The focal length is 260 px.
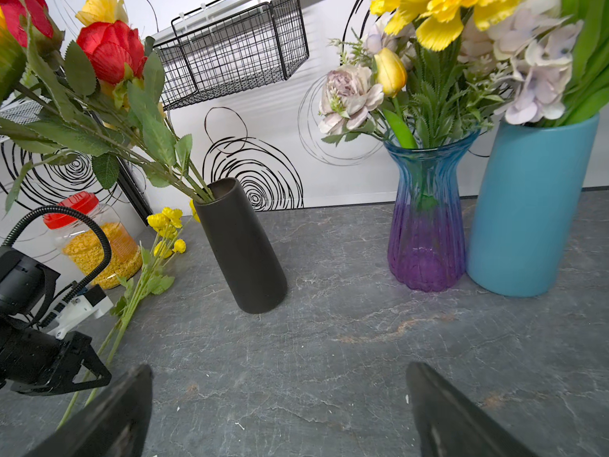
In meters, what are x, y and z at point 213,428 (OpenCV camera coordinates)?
(-0.119, 0.242, 0.331)

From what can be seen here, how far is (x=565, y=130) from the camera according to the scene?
267mm

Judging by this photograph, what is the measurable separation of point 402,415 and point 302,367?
5.09 inches

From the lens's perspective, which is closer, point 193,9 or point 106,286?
point 193,9

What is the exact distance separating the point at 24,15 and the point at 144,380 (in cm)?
35.1

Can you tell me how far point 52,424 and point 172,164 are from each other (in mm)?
429

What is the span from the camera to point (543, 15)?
215 mm

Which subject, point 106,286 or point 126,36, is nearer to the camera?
point 126,36

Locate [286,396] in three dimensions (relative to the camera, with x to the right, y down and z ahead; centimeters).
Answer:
(-2.5, 20.5, 34.3)

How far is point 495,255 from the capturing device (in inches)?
14.03

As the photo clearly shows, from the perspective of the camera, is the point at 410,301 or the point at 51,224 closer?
the point at 410,301

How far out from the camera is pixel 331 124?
288mm

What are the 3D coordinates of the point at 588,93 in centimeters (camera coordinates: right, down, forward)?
(23.8, -10.7, 24.6)

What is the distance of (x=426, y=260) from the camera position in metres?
0.386

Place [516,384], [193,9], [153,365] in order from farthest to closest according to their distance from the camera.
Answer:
1. [193,9]
2. [153,365]
3. [516,384]

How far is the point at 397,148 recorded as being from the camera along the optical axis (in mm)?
318

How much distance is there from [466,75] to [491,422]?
26.6cm

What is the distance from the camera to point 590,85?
239mm

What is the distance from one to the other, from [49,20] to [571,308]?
67.7cm

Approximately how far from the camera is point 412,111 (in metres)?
0.294

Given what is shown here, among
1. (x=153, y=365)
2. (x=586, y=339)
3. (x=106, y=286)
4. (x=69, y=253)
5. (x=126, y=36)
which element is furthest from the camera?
(x=106, y=286)

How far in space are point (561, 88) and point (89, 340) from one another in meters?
0.583

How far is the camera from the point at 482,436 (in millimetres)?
67
